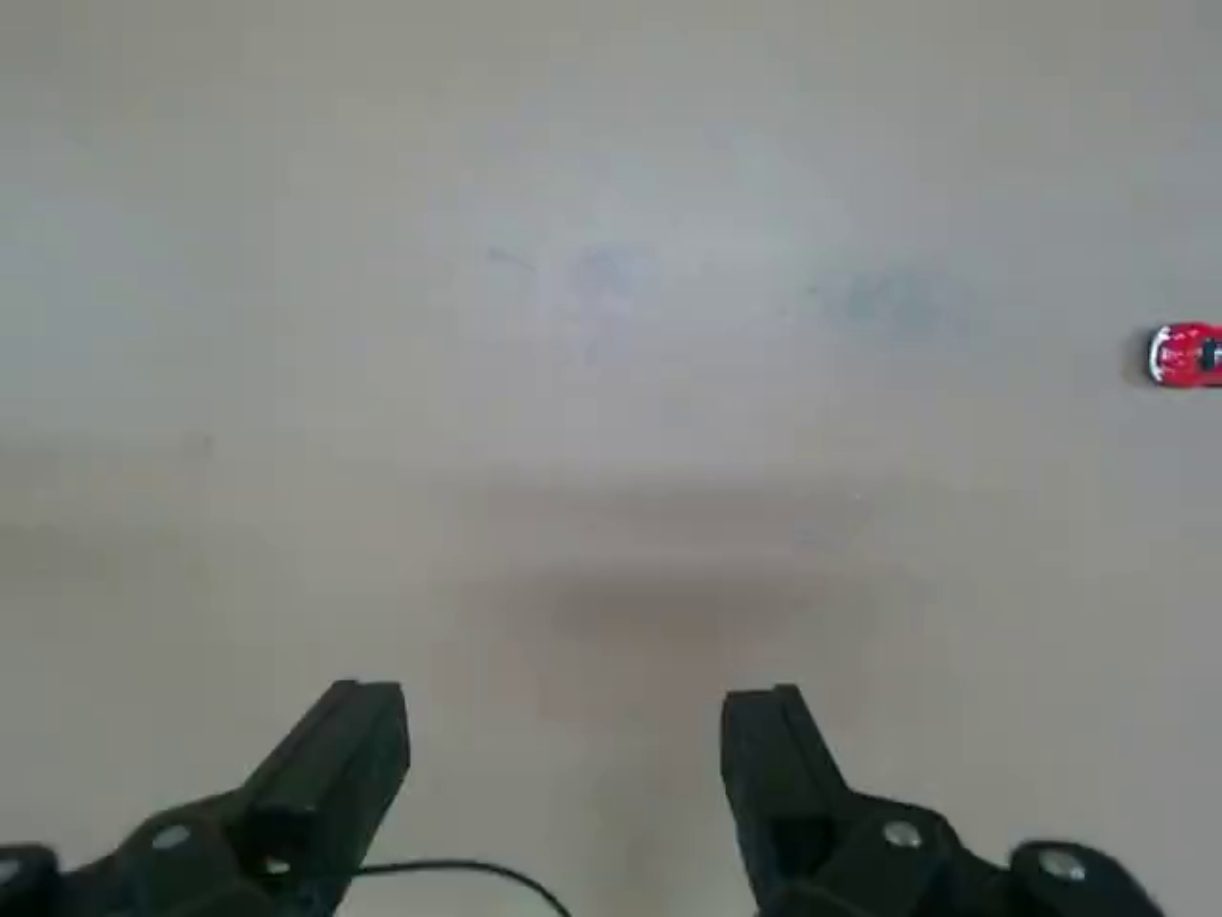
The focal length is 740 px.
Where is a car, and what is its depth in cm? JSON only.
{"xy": [1186, 356], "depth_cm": 53.9}
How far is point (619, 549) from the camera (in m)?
0.592
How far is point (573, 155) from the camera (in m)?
0.549
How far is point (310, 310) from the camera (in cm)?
57.6
